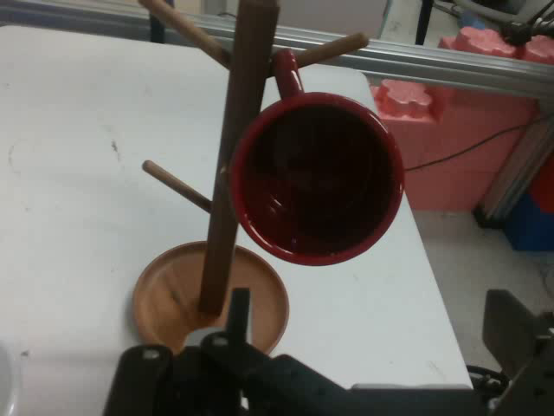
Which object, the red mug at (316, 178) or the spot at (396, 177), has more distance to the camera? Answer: The red mug at (316, 178) is the more distant one.
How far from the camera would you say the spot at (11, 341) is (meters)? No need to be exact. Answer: Estimated at 0.46 m.
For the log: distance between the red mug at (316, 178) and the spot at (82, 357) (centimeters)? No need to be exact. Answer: Roughly 26 cm in a straight line.
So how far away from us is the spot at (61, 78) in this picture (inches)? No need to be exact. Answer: Roughly 29 in.
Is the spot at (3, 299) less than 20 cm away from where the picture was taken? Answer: No.
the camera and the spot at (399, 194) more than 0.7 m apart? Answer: No.
